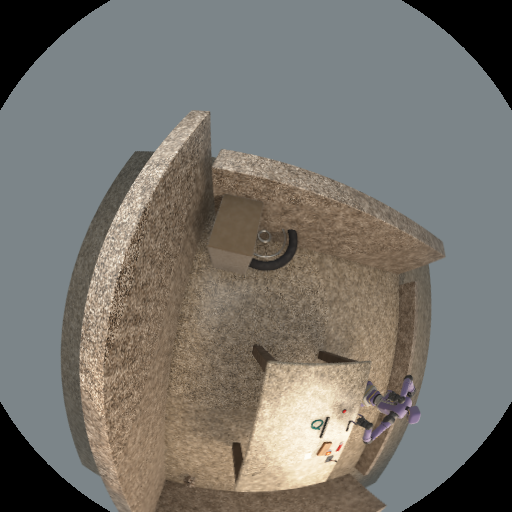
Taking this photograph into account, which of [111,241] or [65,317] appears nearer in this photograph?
[111,241]

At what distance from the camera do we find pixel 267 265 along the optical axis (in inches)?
64.35

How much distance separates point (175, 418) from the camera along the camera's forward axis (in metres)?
1.292

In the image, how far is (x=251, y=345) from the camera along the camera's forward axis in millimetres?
1739

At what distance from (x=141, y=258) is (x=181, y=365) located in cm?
140.7

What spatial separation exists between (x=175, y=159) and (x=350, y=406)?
221.8 centimetres

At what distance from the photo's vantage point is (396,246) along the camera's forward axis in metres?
1.591

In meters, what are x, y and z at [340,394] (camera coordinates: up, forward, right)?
(-1.092, 0.985, 0.666)

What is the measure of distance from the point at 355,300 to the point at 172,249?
2241 millimetres

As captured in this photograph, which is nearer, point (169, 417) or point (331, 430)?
point (331, 430)

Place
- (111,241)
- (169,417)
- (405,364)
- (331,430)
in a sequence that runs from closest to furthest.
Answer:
(111,241) < (331,430) < (169,417) < (405,364)

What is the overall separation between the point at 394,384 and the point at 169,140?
391.1cm

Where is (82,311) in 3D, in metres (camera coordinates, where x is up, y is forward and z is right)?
(-0.729, 1.446, -2.277)

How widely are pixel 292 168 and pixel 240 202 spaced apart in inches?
19.95

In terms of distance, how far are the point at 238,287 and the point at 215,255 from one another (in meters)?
0.612

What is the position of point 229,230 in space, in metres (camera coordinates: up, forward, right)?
(0.192, 1.320, -0.200)

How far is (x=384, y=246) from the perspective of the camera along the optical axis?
1666mm

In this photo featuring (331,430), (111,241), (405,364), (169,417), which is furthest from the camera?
(405,364)

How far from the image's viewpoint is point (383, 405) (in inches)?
34.65

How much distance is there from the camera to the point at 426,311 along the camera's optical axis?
2.262 metres

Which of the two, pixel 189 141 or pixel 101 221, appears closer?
pixel 189 141

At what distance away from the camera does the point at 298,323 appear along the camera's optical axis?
1888 mm

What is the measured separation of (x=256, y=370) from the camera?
1656 mm
